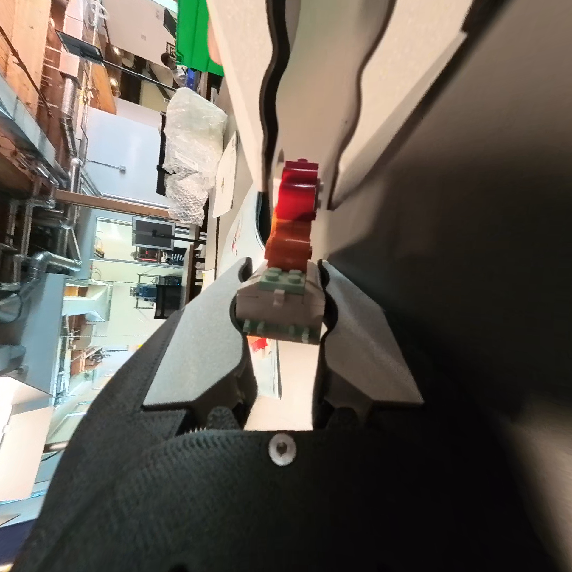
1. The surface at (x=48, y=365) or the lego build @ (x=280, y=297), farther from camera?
Looks like the surface at (x=48, y=365).
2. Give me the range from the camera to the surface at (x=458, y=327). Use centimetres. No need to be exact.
8 cm, roughly.
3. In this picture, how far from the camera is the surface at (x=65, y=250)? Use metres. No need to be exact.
I'd say 4.54 m.
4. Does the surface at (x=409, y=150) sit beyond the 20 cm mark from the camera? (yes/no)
no
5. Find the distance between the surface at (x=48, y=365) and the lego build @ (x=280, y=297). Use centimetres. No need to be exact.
Just about 554 cm.
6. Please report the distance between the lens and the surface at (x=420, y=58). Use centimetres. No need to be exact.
Roughly 7 cm.
